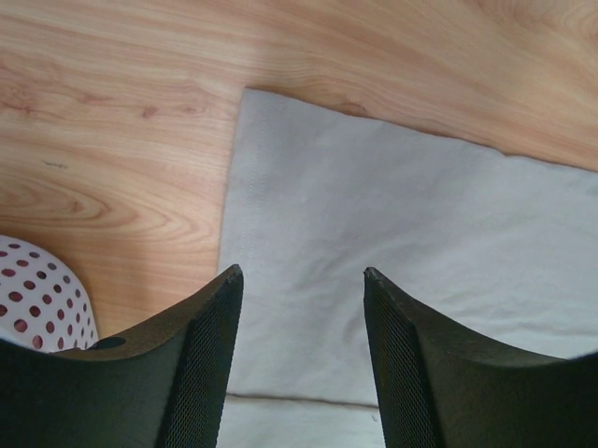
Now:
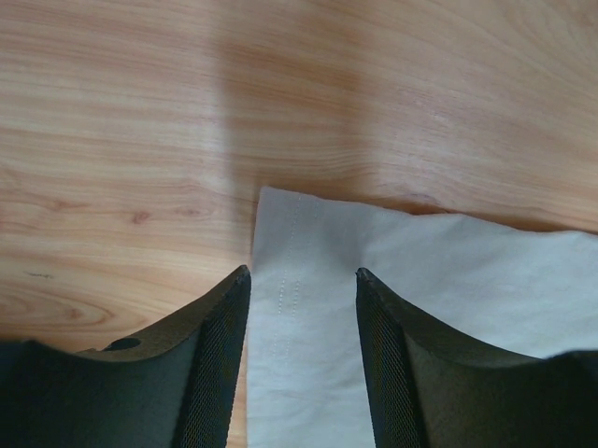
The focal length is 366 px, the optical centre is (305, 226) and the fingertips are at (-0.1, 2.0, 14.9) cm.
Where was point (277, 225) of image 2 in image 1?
[252, 124]
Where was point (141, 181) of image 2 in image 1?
[155, 80]
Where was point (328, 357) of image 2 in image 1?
[285, 255]
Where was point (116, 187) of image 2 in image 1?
[135, 84]
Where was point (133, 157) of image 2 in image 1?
[151, 59]
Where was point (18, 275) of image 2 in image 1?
[36, 164]
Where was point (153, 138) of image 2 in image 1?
[169, 45]
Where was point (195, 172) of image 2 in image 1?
[196, 75]
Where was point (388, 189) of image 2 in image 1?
[331, 97]
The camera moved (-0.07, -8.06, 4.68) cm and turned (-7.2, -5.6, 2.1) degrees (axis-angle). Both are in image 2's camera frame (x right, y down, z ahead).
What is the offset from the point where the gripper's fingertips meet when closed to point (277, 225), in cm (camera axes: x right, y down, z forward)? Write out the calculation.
Match in image 1: (252, 124)
Lens distortion: small
With the camera's turn undone = (252, 124) rotated by (7.2, 5.6, -2.1) degrees = (282, 75)
Parallax in y = 75 − 225 = -150 px
Pixels from centre = 75 − 226 = -151 px
Depth = (focal length × move down − pixels from centre × move ahead) ÷ parallax = (366 × (-8.06) − (-151) × 4.68) ÷ (-150) = (-2949.96 − (-706.68)) ÷ (-150) = -2243.28 ÷ (-150) = 15.0 cm
Right of the camera = (x − centre x) × depth ÷ focal length = (277 − 305) × 15.0 ÷ 366 = -1.1 cm
Down from the camera = (y − centre y) × depth ÷ focal length = (225 − 226) × 15.0 ÷ 366 = 0.0 cm
Offset = (right, down, depth) − fingertips = (-1.1, 0.0, 15.0) − (-0.1, 2.0, 14.9) = (-1.0, -2.0, 0.1) cm
Would the fingertips close on that exact spot? no
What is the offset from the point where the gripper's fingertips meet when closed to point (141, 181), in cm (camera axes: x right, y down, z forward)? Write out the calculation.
Match in image 1: (155, 80)
Lens distortion: small
With the camera's turn undone = (155, 80) rotated by (7.2, 5.6, -2.1) degrees = (182, 35)
Parallax in y = 35 − 181 = -146 px
Pixels from centre = 35 − 226 = -191 px
Depth = (focal length × move down − pixels from centre × move ahead) ÷ parallax = (366 × (-8.06) − (-191) × 4.68) ÷ (-146) = (-2949.96 − (-893.88)) ÷ (-146) = -2056.08 ÷ (-146) = 14.1 cm
Right of the camera = (x − centre x) × depth ÷ focal length = (141 − 305) × 14.1 ÷ 366 = -6.3 cm
Down from the camera = (y − centre y) × depth ÷ focal length = (181 − 226) × 14.1 ÷ 366 = -1.7 cm
Offset = (right, down, depth) − fingertips = (-6.3, -1.7, 14.1) − (-0.1, 2.0, 14.9) = (-6.2, -3.7, -0.8) cm
Would the fingertips close on that exact spot? no
